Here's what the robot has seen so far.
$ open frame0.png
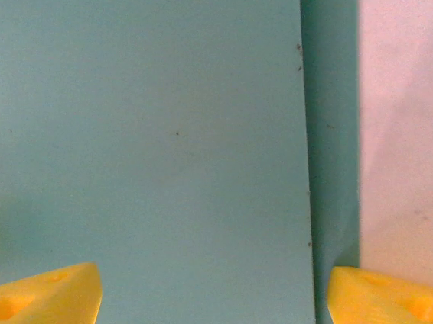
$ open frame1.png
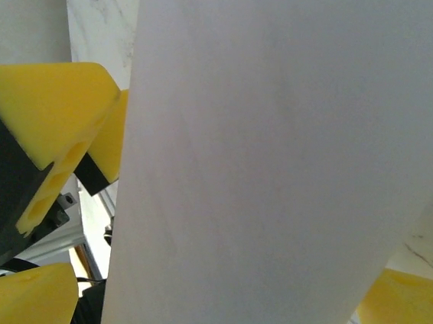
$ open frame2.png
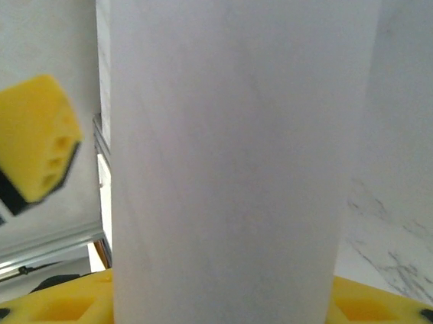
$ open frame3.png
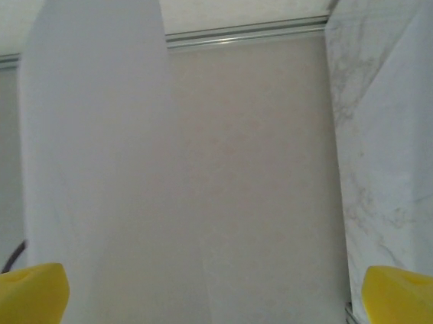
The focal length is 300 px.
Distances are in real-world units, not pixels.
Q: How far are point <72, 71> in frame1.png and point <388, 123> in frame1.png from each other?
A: The Euclidean distance from point <72, 71> in frame1.png to point <388, 123> in frame1.png measures 4.0 inches.
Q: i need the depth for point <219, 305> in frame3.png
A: The depth at point <219, 305> in frame3.png is 30.8 inches.
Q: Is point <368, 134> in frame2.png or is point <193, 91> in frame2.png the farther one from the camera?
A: When point <368, 134> in frame2.png and point <193, 91> in frame2.png are compared by camera distance, the farther is point <368, 134> in frame2.png.
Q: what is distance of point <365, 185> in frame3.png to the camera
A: The camera is separated from point <365, 185> in frame3.png by 22.6 inches.
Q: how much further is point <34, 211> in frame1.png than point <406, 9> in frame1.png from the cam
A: Taking point <406, 9> in frame1.png as the reference, point <34, 211> in frame1.png is farther away by 0.9 inches.
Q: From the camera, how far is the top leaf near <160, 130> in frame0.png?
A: The camera sees the top leaf near <160, 130> in frame0.png at a depth of 4.2 inches.
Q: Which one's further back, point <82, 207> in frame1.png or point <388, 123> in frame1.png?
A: Comparing how far point <82, 207> in frame1.png and point <388, 123> in frame1.png are from the camera, the farther is point <82, 207> in frame1.png.
